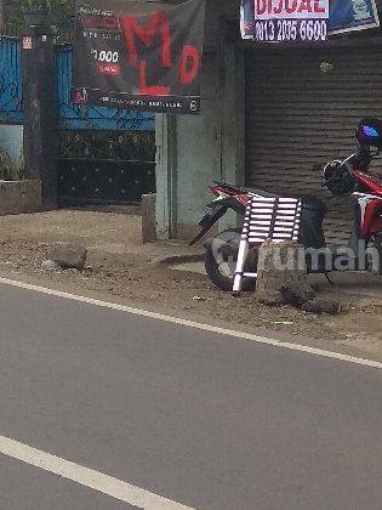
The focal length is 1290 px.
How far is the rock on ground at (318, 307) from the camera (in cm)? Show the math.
Edge pixels: (300, 307), (341, 309)
True size ≈ 35.8 cm
Apparent size = √((341 - 300)² + (309 - 307)²) = 41 px
Depth = focal length × true size / apparent size = 1290 × 35.8 / 41 = 1126.4 cm
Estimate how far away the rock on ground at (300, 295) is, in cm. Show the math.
Edge pixels: (280, 294), (315, 294)
True size ≈ 30.8 cm
Apparent size = 315 - 280 = 35 px
Depth = focal length × true size / apparent size = 1290 × 30.8 / 35 = 1135.2 cm
